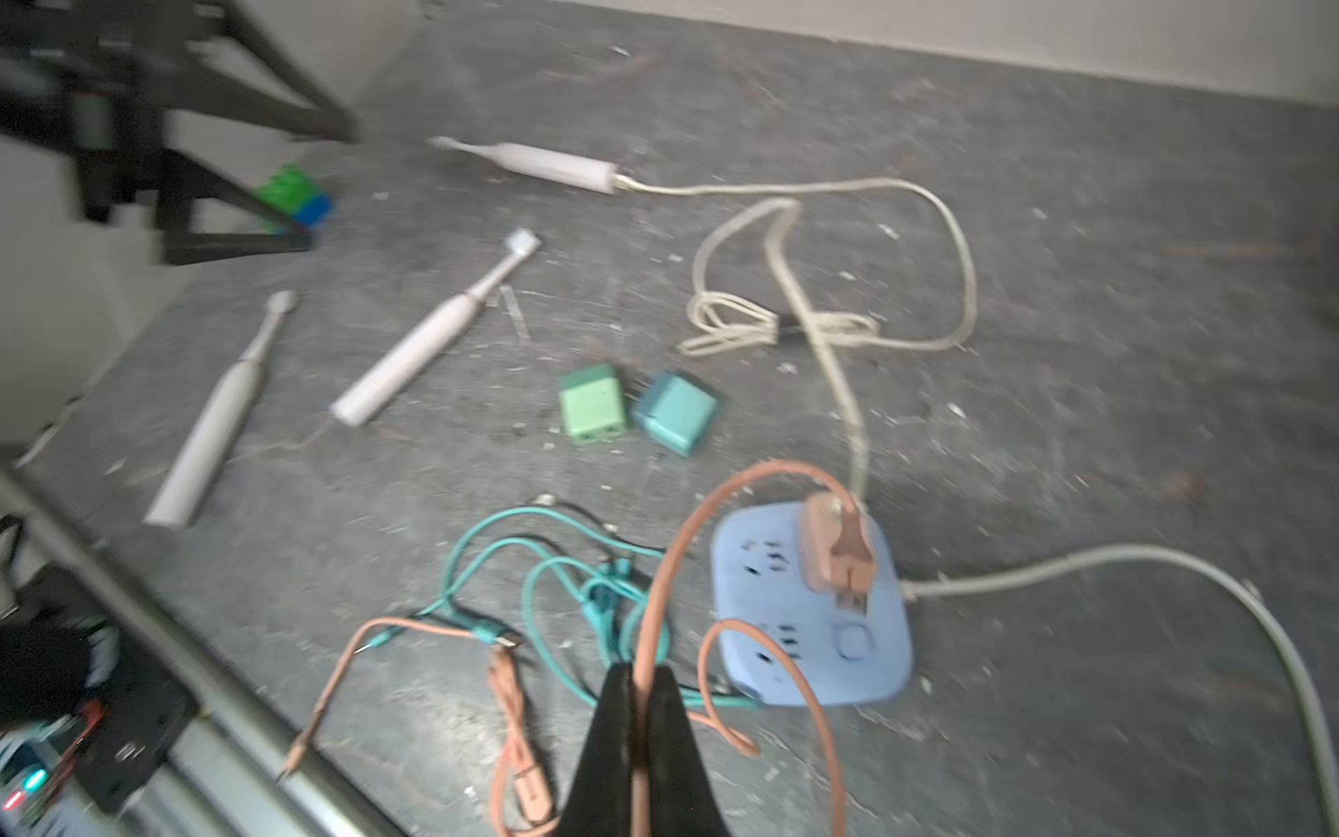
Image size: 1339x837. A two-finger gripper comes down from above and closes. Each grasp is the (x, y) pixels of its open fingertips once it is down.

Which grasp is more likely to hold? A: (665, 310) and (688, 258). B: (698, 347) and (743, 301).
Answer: B

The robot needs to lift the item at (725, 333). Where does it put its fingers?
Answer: [[693, 356], [719, 286]]

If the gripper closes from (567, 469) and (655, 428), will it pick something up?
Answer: No

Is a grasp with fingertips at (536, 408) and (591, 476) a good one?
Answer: No

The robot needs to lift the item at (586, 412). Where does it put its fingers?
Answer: [[559, 422], [639, 400]]

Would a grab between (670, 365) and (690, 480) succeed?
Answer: Yes

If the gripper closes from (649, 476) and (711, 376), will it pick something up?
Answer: Yes

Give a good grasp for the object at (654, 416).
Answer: [[652, 460], [696, 382]]

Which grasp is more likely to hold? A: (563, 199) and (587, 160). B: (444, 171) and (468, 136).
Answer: A

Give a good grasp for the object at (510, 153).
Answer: [[517, 193], [551, 146]]

